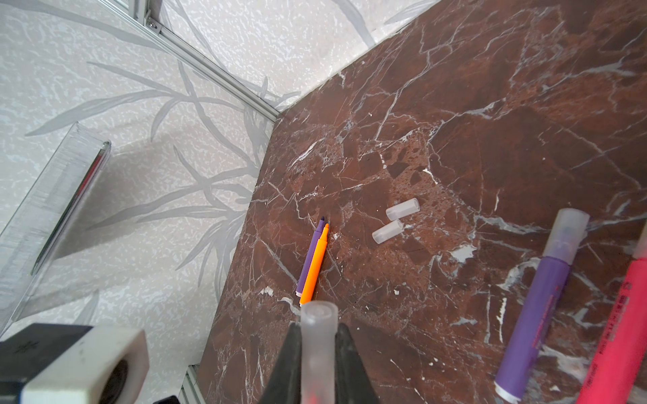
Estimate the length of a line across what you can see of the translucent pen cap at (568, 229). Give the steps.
Real span ≈ 3.6 cm
Edge pixels: (558, 259), (576, 209)
Apparent span = sqrt((576 - 558)^2 + (259 - 209)^2) = 53 px
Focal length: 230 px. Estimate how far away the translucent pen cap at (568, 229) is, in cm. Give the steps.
Distance from the camera = focal length * real span / apparent span = 230 * 3.6 / 53 = 15.6 cm
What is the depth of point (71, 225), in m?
0.48
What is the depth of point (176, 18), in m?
0.55
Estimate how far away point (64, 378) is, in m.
0.08
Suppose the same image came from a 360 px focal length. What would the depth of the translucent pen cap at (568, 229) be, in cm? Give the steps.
Distance from the camera = focal length * real span / apparent span = 360 * 3.6 / 53 = 24.5 cm
